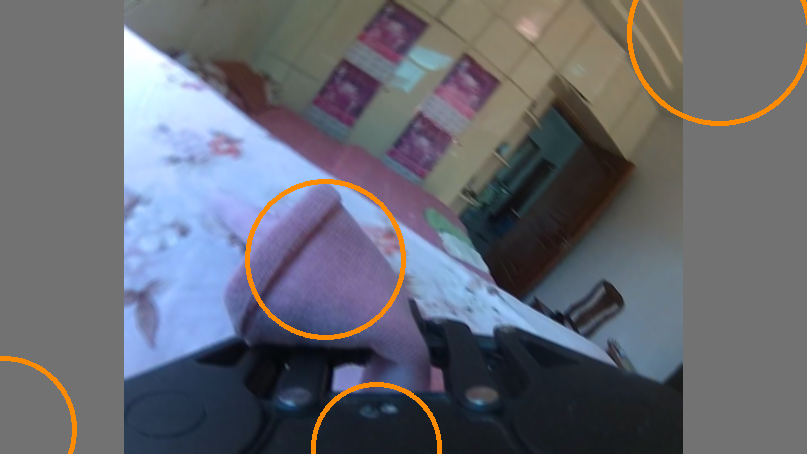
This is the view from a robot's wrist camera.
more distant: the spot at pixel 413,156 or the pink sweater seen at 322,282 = the spot at pixel 413,156
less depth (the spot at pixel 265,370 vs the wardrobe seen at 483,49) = the spot at pixel 265,370
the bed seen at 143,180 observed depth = 240mm
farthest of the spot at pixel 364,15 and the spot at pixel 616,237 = the spot at pixel 616,237
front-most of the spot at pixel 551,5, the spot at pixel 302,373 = the spot at pixel 302,373
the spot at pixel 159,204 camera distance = 240mm
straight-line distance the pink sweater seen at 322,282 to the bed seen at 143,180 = 299mm
